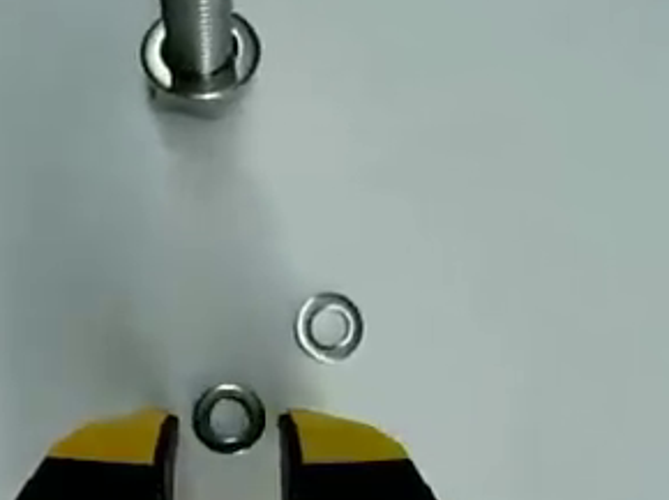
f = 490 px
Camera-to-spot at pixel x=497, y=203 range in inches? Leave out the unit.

6.5

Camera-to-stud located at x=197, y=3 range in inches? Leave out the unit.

4.2

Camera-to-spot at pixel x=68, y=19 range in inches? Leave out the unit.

5.8

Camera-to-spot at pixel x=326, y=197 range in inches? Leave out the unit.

5.9

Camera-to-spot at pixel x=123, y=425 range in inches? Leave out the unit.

3.6

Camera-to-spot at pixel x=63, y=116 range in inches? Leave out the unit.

5.4

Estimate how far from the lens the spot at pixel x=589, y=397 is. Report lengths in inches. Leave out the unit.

6.1

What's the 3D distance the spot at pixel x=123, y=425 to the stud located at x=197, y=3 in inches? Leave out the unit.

4.0

